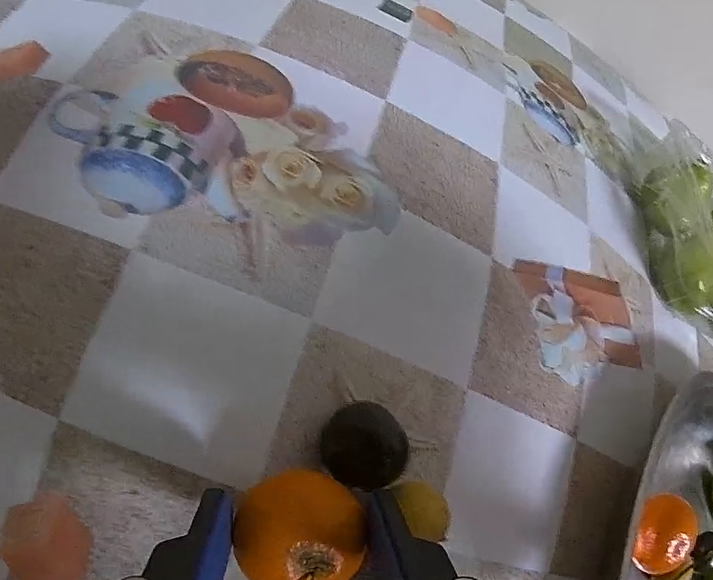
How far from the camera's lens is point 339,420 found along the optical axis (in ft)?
0.439

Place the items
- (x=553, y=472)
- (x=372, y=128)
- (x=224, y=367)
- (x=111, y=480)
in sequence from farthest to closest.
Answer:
(x=372, y=128)
(x=553, y=472)
(x=224, y=367)
(x=111, y=480)

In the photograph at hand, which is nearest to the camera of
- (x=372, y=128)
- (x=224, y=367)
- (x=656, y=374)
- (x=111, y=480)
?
(x=111, y=480)

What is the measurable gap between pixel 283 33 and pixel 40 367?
0.192m

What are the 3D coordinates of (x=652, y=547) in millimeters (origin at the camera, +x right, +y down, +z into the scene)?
(147, 110, 163)

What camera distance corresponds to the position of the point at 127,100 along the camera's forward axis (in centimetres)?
16.5

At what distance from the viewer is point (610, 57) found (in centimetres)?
37.2

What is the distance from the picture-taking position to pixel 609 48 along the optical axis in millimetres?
366

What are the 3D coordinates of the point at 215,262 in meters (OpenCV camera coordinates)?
(-0.048, -0.010, 0.155)

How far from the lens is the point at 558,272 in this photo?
0.726 ft

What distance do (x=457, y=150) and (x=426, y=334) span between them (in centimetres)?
10.2

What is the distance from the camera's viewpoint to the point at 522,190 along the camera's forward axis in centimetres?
23.2

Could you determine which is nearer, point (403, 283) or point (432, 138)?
point (403, 283)

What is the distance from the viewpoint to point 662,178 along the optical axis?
0.847ft

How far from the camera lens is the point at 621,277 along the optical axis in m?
0.248

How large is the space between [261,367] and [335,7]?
0.700 feet

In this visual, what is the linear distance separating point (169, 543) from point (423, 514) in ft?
0.253

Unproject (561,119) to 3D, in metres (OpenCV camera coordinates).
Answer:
(0.141, -0.121, 0.282)

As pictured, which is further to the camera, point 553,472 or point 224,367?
point 553,472

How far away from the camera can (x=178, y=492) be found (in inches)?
4.83

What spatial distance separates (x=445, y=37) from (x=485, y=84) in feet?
0.138

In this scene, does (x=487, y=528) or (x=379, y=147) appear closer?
(x=487, y=528)

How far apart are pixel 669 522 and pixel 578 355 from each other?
9.5cm
